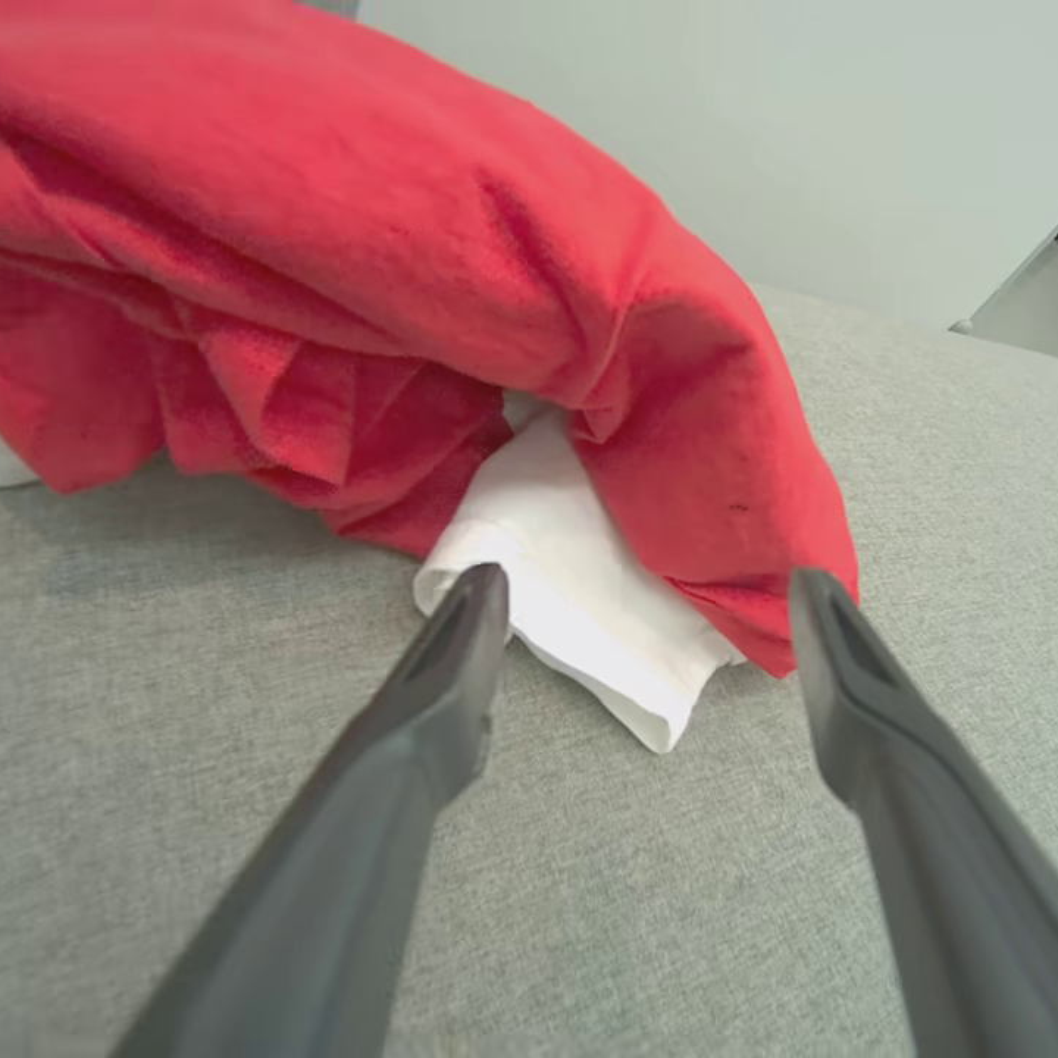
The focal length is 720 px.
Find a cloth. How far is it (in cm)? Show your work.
Location: (604, 622)
Edges: (465, 497), (738, 661)
Apparent span = sqrt((738 - 465)^2 + (661 - 497)^2) = 318 px
Physical span ≈ 8.8 cm
Distance from the camera = focal length * physical span / apparent span = 720 * 8.8 / 318 = 19.9 cm
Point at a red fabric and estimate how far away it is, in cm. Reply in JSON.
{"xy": [240, 240], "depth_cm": 10.7}
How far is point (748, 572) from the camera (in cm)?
17.3
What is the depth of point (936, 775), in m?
0.074
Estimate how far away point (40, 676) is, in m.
0.145
